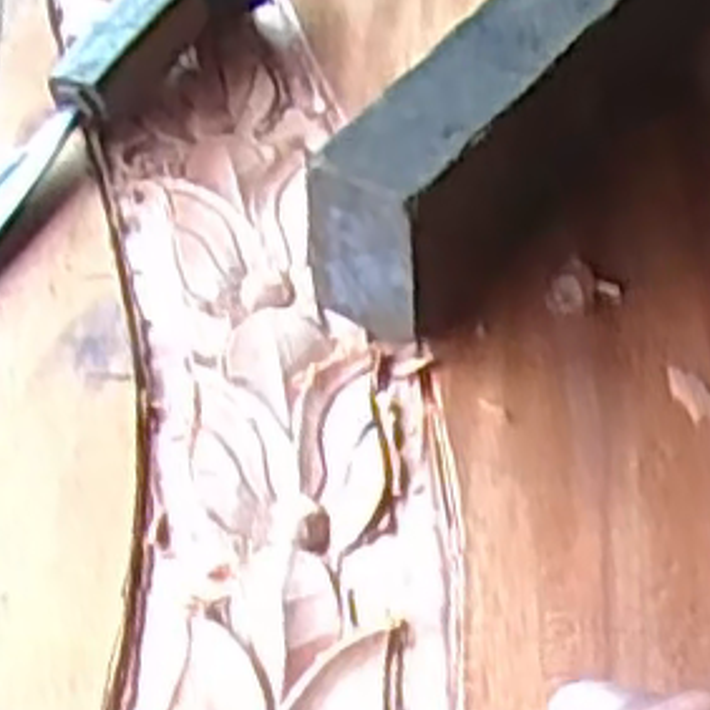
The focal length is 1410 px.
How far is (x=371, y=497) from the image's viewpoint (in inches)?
15.92

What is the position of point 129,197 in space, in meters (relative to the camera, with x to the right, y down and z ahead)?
(-0.079, -0.055, 0.496)

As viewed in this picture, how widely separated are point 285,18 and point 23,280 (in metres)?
0.166

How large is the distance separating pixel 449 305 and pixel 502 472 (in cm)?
6.2

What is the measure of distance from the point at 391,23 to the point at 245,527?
0.762 feet

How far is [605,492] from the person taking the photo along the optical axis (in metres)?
0.400

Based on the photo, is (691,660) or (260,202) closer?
(691,660)

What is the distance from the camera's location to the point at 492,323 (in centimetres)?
44.5

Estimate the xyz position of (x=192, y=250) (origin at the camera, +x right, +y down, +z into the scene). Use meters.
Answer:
(-0.055, -0.035, 0.476)

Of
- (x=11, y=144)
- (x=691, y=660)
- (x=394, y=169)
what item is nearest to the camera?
(x=691, y=660)

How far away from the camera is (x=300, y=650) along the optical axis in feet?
1.212

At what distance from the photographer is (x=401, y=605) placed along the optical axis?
379 millimetres

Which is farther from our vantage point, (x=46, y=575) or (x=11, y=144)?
(x=11, y=144)

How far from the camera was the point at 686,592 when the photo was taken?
378 mm

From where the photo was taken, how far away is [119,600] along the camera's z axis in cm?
38.0

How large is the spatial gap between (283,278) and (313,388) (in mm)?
49

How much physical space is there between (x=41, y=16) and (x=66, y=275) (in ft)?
0.480

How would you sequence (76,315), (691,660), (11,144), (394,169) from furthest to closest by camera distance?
(11,144) > (76,315) > (394,169) > (691,660)

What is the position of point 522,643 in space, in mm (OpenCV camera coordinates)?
(44, 75, 366)

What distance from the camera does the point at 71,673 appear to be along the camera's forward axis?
362mm

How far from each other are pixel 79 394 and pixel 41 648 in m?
0.092

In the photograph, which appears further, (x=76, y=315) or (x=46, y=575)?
(x=76, y=315)

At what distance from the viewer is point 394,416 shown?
1.392ft
